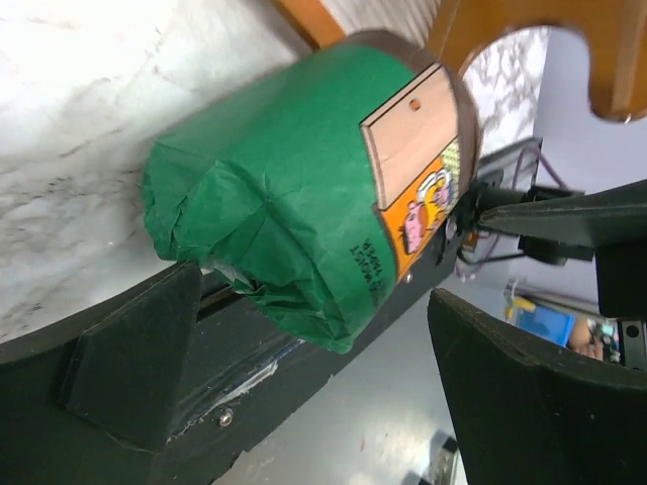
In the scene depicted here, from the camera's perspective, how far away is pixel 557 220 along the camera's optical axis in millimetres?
166

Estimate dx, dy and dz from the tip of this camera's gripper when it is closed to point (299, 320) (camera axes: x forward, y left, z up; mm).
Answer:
(12, 4, -11)

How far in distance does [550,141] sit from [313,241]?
745mm

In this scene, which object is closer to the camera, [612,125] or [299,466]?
[299,466]

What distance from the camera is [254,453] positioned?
29.3 cm

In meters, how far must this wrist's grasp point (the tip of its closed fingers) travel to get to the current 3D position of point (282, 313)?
0.017

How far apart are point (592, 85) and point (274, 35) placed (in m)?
0.208

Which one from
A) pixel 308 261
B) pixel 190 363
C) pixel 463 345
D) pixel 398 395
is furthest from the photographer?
pixel 398 395

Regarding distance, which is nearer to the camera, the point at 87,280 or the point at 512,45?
the point at 87,280

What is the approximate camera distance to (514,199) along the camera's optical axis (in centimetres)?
48.4

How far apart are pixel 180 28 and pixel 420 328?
16.45 inches

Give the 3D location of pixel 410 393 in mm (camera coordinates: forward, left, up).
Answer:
(528, -114, -196)

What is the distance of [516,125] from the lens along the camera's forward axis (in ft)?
2.010

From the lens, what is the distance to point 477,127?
187 mm

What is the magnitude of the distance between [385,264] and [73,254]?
0.130 m

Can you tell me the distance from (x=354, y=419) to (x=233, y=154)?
358mm

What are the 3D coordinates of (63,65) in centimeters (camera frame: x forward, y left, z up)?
(14.6, 9.8, 6.8)

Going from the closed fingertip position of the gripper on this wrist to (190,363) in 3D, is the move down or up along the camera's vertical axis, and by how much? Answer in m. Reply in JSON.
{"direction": "down", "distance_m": 0.049}

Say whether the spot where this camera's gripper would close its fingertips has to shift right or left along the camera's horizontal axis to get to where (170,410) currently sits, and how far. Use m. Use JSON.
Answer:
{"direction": "left", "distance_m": 0.042}

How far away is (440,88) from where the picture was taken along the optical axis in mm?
167

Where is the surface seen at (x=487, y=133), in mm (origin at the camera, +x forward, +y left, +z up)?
(526, -216, 151)

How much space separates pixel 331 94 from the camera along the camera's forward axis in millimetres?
151

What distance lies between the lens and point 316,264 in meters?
0.134

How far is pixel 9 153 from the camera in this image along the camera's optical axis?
14.0 centimetres

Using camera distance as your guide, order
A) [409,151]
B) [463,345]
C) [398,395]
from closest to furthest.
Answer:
[463,345]
[409,151]
[398,395]

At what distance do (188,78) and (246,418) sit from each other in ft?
0.717

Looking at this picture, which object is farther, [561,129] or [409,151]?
[561,129]
